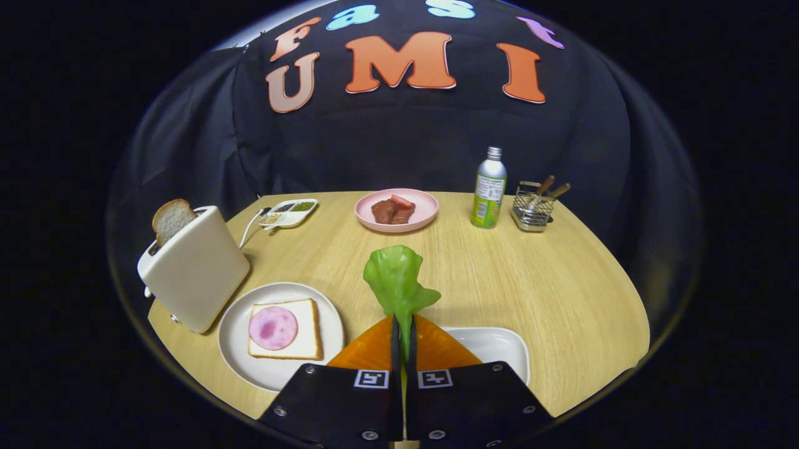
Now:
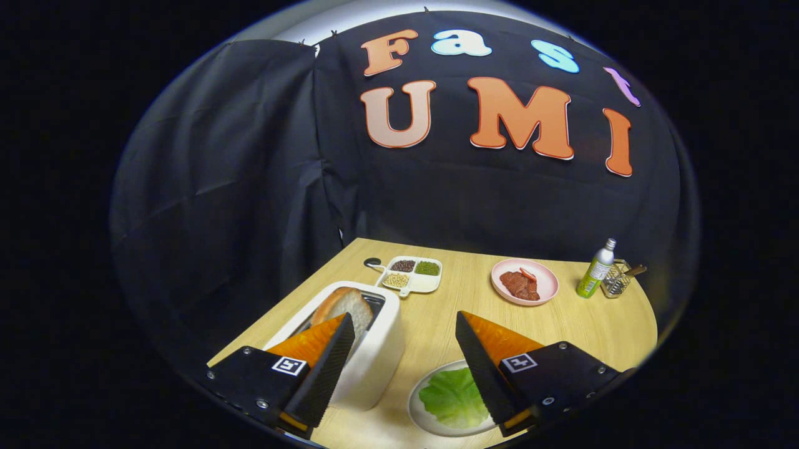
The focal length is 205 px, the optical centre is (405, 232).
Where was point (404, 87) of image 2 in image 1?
[296, 62]
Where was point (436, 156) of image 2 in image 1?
[320, 110]
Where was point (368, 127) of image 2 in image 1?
[270, 100]
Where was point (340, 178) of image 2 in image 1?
[253, 148]
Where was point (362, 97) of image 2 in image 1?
[266, 78]
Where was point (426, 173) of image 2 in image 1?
[314, 127]
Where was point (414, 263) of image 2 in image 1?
[294, 204]
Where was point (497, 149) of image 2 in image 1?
[372, 91]
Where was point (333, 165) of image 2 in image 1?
[246, 138]
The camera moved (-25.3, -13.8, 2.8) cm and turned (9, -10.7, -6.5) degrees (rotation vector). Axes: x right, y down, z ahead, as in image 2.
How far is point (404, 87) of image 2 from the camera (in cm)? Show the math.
Match in image 1: (296, 62)
Lens distortion: too large to triangulate
Depth by eye ≈ 58.2 cm
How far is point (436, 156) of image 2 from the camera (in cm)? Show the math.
Match in image 1: (320, 110)
Lens distortion: too large to triangulate
Depth by eye ≈ 68.5 cm
